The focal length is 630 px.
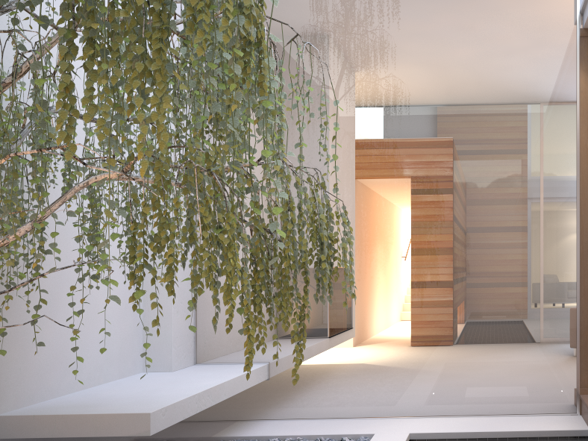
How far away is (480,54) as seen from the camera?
4.15 metres

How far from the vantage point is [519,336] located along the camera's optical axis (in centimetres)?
392

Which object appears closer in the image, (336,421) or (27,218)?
(27,218)

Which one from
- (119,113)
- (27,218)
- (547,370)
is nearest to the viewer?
(119,113)

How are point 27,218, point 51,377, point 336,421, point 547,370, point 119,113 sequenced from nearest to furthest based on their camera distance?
point 119,113
point 27,218
point 51,377
point 547,370
point 336,421

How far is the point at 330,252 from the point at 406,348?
2017 mm

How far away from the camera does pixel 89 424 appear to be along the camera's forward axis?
312cm

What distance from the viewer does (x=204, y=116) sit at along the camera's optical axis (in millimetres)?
2256

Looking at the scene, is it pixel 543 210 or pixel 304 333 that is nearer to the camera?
pixel 304 333

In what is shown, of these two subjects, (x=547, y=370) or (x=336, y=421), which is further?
(x=336, y=421)

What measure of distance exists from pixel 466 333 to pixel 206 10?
3076 mm

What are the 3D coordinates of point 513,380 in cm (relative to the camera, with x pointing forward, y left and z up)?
(391, -142, -106)

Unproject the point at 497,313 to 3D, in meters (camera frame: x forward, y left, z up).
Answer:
(3.98, -1.31, -0.61)

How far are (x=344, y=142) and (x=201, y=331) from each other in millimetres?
1579

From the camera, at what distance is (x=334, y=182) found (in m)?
4.39

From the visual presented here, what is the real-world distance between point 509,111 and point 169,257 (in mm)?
2851

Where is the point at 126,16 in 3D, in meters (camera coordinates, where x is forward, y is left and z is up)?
(1.50, 0.33, 0.41)

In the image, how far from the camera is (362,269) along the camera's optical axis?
428cm

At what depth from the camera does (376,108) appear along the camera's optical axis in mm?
4341

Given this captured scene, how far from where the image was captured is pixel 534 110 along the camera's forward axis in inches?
158

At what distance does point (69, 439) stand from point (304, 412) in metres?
1.35

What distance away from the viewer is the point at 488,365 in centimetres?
397

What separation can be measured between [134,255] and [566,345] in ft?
9.60
